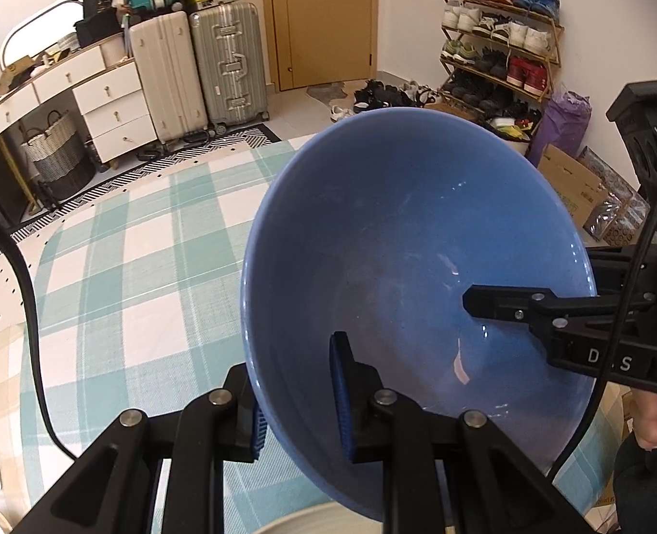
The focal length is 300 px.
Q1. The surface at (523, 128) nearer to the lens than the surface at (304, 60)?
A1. Yes

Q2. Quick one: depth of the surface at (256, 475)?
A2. 25.4 cm

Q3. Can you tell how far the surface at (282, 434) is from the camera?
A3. 7.6 cm

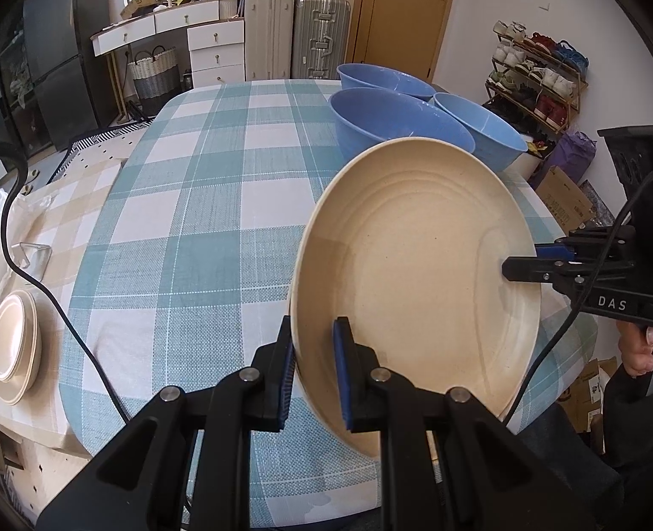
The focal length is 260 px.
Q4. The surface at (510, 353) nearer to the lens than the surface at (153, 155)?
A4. Yes

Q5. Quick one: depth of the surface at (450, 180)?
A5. 14.8 cm

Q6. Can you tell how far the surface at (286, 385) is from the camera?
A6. 7.8 cm

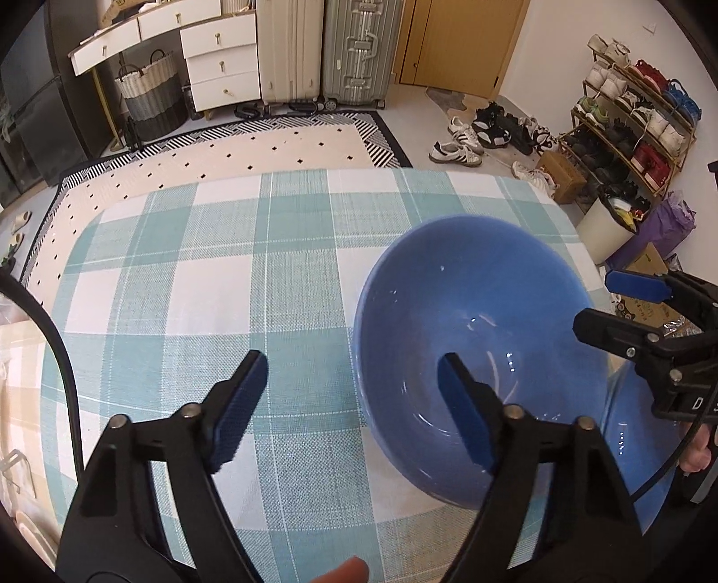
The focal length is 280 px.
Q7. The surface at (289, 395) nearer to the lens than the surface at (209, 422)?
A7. No

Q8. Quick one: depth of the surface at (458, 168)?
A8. 131.1 cm

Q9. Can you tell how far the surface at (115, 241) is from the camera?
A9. 27.8 cm

